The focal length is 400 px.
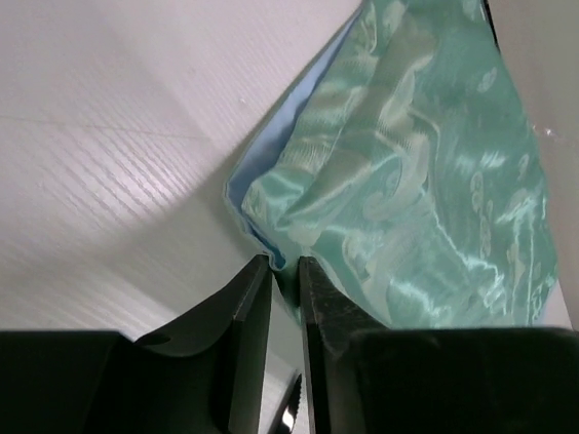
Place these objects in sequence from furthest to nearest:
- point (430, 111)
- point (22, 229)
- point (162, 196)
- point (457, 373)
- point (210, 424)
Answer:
point (430, 111) > point (162, 196) > point (22, 229) > point (210, 424) > point (457, 373)

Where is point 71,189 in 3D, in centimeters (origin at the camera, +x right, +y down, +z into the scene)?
(-8.3, -1.1, 15.3)

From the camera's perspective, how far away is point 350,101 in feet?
0.804

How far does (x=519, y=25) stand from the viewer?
1.406ft

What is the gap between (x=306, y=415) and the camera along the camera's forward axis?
24.8cm

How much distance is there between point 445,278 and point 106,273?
0.898ft

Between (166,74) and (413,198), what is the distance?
18.2cm

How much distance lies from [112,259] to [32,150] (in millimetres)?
50

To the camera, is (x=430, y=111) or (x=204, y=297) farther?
(x=430, y=111)

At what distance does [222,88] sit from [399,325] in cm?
21.6

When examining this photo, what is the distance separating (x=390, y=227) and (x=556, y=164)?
1.340 feet

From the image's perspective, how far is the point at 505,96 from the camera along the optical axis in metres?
0.382

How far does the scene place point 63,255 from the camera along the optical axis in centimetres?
15.2

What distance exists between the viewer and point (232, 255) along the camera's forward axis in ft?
0.671

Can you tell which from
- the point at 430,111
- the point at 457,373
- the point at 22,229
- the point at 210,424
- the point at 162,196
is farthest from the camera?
the point at 430,111

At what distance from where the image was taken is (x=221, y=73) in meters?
0.195

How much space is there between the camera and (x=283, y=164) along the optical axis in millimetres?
212

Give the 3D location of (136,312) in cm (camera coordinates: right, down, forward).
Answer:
(-6.6, 4.1, 17.2)

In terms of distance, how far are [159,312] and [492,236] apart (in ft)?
1.114

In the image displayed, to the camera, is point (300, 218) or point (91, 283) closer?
point (91, 283)

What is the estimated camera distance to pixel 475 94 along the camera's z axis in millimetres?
351

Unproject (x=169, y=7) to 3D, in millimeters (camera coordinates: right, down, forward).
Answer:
(-52, -92, 176)

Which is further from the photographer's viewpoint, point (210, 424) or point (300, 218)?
point (300, 218)
